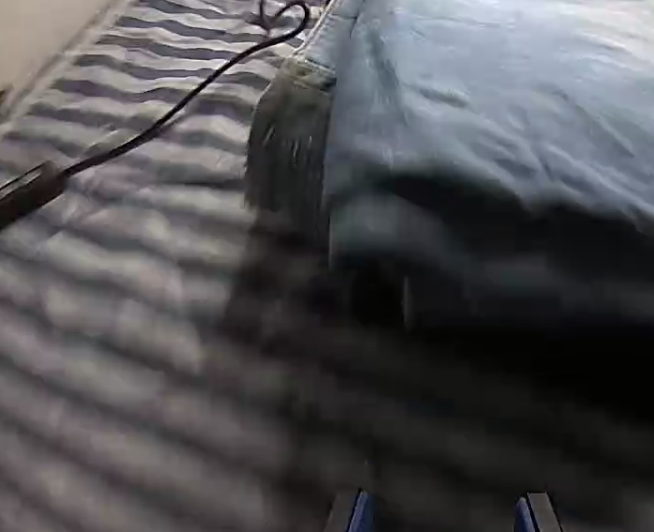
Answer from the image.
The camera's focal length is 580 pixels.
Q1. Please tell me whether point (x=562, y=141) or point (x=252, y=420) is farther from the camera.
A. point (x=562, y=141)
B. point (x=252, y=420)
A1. B.

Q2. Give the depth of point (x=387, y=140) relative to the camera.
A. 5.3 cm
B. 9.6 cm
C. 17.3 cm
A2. C.

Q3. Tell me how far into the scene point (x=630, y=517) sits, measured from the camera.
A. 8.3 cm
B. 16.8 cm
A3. B.

